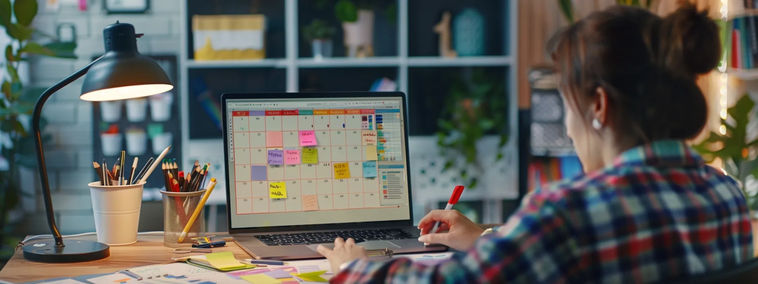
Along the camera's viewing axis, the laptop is 1.87 m out.
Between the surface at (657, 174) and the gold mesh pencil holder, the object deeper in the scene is the gold mesh pencil holder.
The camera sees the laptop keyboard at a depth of 1.83 m.
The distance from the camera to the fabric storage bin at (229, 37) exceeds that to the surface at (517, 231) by 2.08 m.
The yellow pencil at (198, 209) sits 1.80 m from the camera.
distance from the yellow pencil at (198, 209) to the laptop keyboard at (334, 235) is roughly 0.26 m
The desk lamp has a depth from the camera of 1.68 m.
